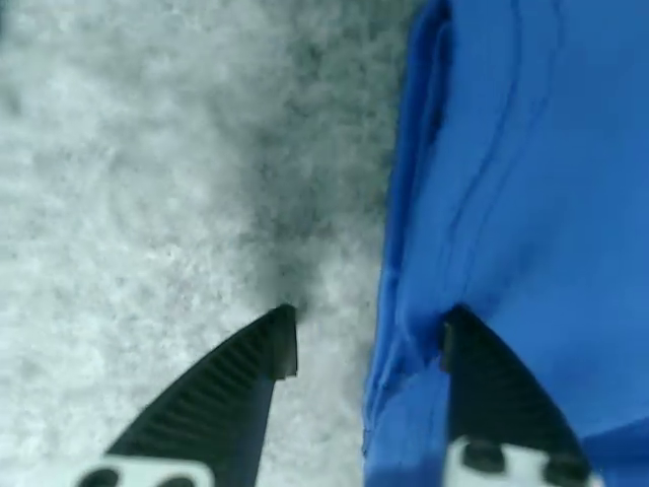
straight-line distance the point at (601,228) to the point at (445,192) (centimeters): 3.7
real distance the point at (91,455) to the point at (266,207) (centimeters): 11.0
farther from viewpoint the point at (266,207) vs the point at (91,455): point at (91,455)
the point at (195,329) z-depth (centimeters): 12.3
